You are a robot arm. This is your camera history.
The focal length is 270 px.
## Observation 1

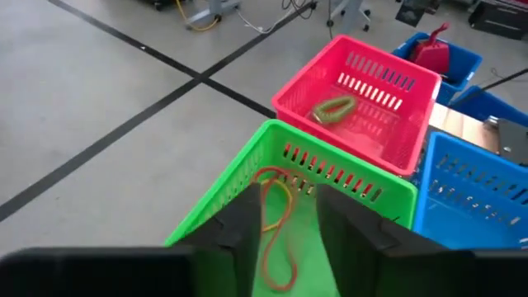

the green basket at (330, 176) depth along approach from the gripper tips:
3.2 in.
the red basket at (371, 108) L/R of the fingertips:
Right.
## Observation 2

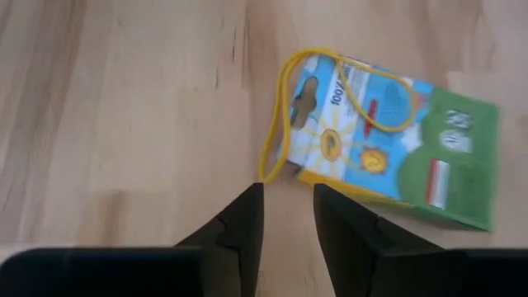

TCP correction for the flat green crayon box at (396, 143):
Right by 2.3 in and up by 0.5 in.
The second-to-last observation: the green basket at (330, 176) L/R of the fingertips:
Right.
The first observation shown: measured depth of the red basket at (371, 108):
12.1 in.
